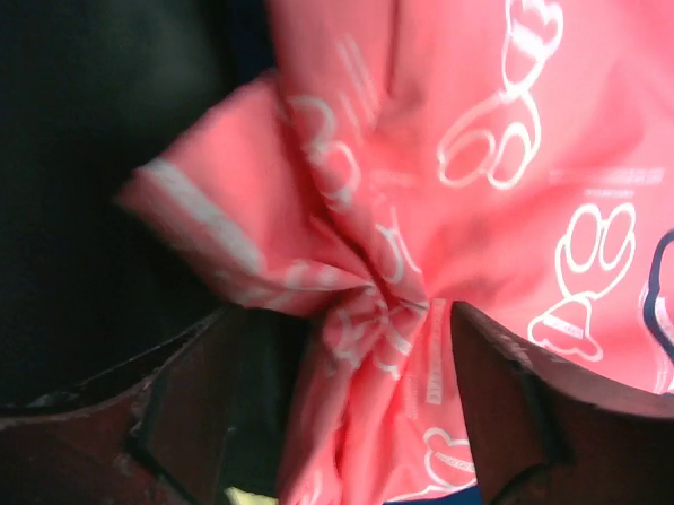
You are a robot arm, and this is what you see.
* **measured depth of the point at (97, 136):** 12.7 centimeters
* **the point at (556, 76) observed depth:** 13.9 centimeters
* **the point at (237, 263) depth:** 13.0 centimeters
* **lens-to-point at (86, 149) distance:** 12.7 centimeters
